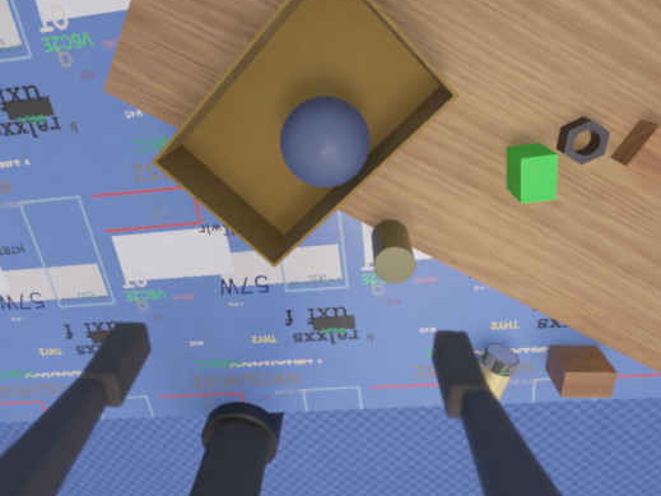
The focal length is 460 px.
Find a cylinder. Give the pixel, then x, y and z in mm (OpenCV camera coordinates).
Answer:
(392, 251), at (51, 3, 384)

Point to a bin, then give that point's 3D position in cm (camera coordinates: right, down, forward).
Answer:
[284,77], at (-3.9, -14.3, 38.0)

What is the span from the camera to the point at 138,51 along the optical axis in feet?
1.24

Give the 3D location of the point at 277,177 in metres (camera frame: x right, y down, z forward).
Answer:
(-0.049, -0.064, 0.419)

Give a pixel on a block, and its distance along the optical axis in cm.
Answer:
[531,172], 37.1 cm

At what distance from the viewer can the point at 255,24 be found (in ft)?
1.20

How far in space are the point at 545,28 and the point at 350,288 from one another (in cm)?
28.0

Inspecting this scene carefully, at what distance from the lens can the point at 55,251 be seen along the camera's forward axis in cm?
46.8

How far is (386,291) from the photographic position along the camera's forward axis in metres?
0.47

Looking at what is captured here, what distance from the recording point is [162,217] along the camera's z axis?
0.45 m

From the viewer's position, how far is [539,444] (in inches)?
59.63

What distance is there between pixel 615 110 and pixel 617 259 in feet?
0.46

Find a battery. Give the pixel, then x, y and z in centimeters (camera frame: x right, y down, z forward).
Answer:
(498, 367), at (16.3, 11.6, 46.4)

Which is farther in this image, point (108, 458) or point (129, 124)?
point (108, 458)

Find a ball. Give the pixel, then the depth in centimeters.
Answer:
(325,142), 33.2 centimeters

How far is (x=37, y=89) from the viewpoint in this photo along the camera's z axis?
39.7 cm

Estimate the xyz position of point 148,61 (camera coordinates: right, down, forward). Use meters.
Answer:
(-0.155, -0.158, 0.382)

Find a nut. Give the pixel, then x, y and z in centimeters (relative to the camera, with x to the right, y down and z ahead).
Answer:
(592, 145), at (21.7, -8.5, 38.9)

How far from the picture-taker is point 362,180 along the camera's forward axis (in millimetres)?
358

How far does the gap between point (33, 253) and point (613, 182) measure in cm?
55.8

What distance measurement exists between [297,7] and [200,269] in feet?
0.86
